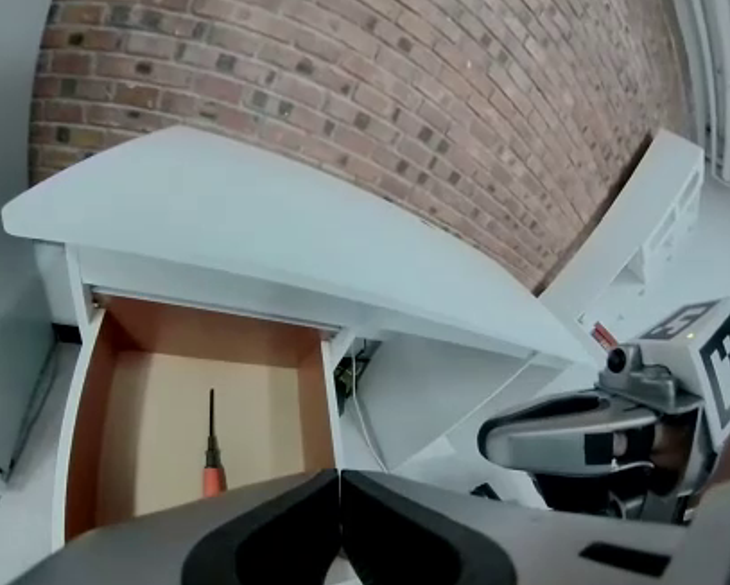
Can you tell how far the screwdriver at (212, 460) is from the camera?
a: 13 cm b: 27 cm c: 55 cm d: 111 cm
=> b
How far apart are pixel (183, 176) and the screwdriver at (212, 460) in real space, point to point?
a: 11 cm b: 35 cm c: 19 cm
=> b
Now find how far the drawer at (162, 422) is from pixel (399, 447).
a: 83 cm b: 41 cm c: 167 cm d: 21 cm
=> a
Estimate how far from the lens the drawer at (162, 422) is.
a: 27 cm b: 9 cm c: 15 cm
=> a
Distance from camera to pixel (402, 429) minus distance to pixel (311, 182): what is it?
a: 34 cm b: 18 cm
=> a
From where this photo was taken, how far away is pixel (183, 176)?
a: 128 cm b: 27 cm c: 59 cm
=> b
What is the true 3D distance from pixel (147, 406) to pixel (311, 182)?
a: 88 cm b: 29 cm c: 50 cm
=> c
